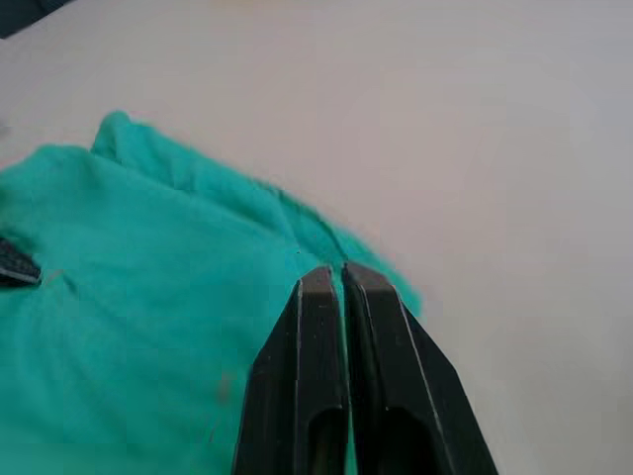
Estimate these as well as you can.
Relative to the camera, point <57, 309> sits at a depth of 221 mm.
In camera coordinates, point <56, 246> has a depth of 252 mm.
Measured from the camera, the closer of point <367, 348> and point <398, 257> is point <367, 348>.
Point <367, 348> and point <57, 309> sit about 222 mm from each other.
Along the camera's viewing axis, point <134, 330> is 202 mm out.
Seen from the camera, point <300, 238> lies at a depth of 214 mm.
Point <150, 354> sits 190 mm from the camera.
